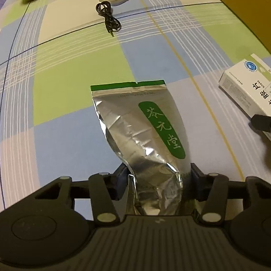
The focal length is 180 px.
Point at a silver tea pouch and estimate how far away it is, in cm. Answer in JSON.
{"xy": [143, 133], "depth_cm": 12.9}
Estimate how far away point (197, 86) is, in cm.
21.9
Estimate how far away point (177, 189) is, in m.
0.115
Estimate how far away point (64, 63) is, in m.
0.231
